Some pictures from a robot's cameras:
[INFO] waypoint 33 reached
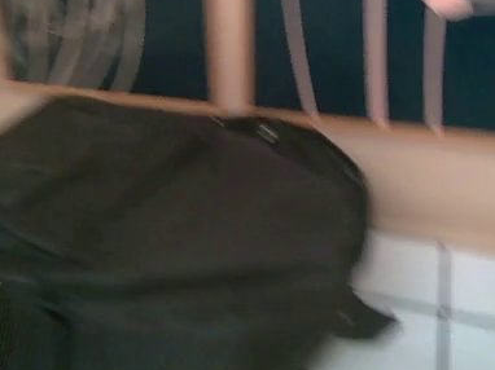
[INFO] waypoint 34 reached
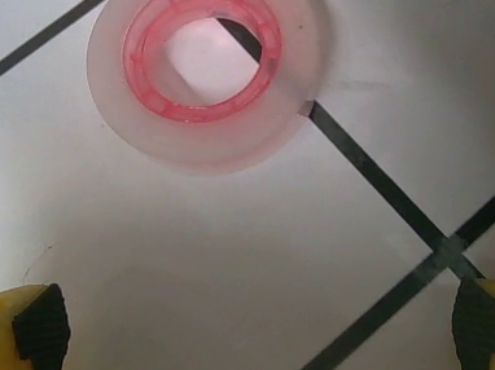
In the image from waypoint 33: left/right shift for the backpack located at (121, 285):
Left: 8.3 cm.
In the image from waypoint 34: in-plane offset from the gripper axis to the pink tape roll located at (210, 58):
Left: 1.1 cm, up: 3.1 cm.
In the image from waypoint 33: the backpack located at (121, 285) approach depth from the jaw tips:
17.5 cm.
